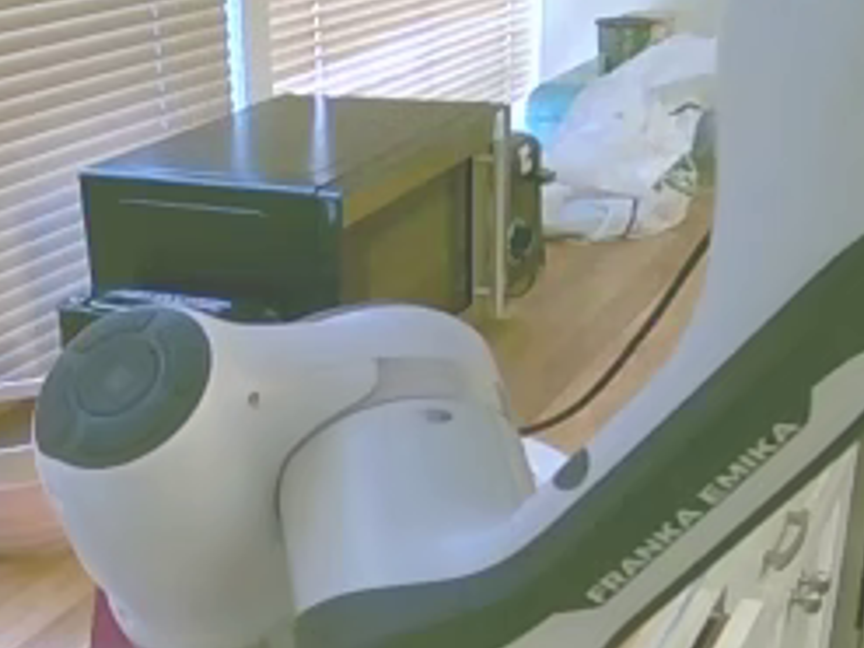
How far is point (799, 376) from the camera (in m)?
0.381
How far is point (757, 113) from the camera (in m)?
0.387
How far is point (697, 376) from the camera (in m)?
0.396
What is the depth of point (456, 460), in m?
0.479
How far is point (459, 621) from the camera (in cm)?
43.8
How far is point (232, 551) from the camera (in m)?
0.517
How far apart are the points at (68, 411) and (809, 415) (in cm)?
24.2
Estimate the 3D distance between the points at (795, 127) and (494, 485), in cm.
15.3
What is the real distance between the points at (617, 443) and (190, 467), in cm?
14.5
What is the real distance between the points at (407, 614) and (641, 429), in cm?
9.4
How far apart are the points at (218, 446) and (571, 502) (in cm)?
12.5
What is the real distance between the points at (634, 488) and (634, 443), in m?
0.014
